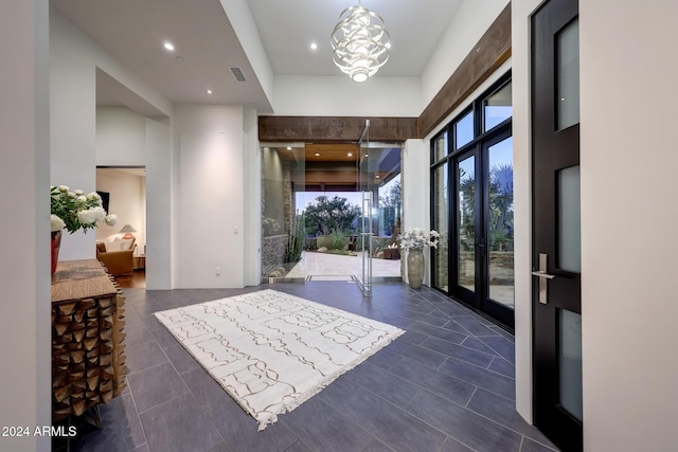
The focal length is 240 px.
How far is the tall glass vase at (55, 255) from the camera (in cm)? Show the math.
Endpoints: (56, 231), (54, 274)
Actual size ≈ 29.5 cm
Size in pixels = √((56 − 54)² + (274 − 231)²) = 43 px
Depth = focal length × actual size / size in pixels = 240 × 29.5 / 43 = 164.7 cm
